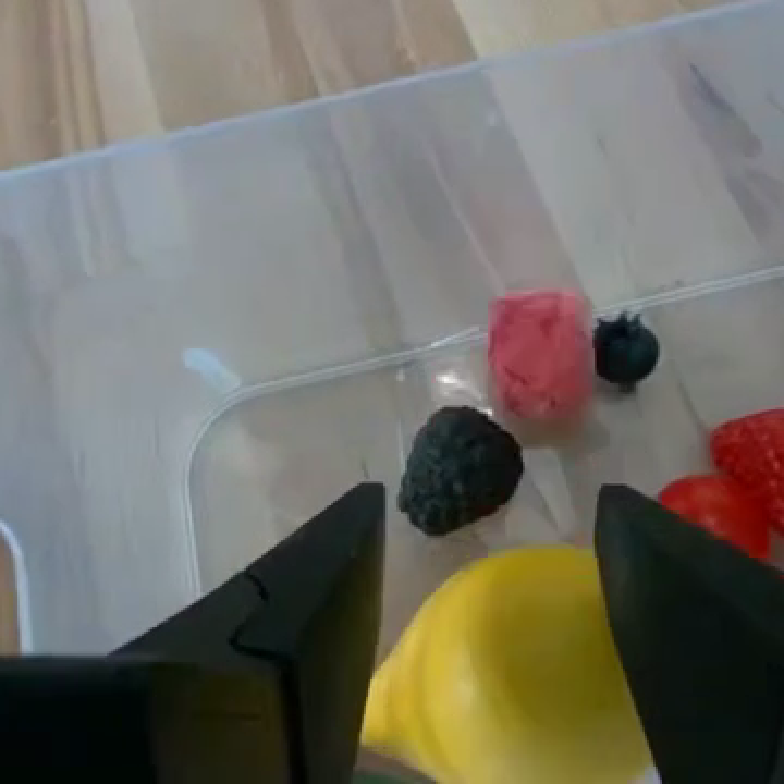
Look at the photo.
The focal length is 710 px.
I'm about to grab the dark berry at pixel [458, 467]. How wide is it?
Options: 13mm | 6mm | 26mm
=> 26mm
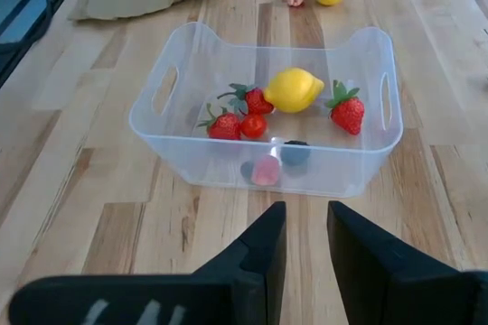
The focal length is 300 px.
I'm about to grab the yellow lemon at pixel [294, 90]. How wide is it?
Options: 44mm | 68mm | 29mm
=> 44mm
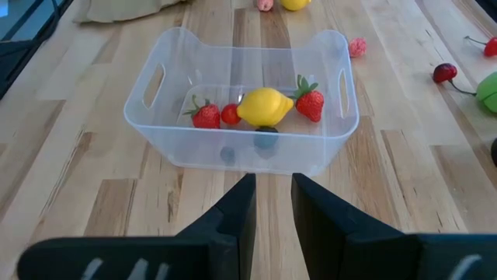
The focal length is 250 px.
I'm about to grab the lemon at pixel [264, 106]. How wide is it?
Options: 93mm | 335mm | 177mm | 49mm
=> 49mm
